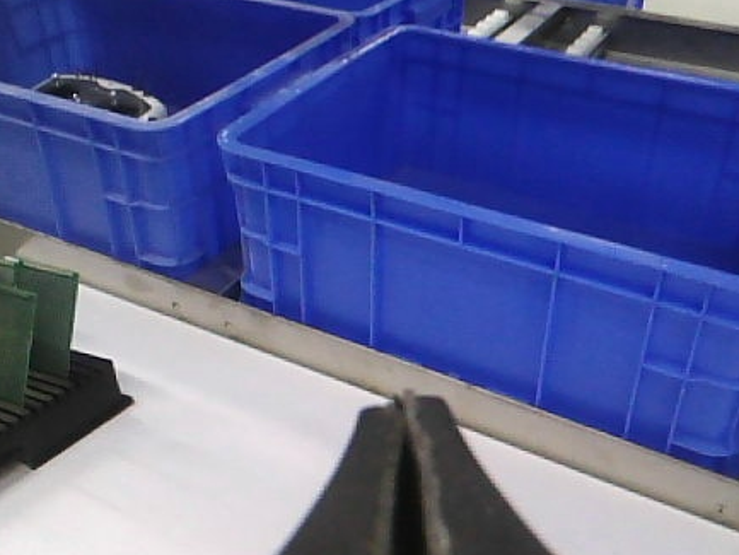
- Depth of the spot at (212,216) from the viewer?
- 0.755 m or so.
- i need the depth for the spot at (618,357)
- 0.563 m.
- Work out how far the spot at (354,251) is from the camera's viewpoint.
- 0.628 m or so.
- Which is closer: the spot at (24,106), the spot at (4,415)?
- The closer one is the spot at (4,415).
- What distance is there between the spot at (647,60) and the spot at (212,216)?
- It comes to 0.896 m.
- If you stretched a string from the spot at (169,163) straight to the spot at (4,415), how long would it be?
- Roughly 0.232 m.
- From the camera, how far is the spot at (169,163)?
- Estimated at 0.685 m.
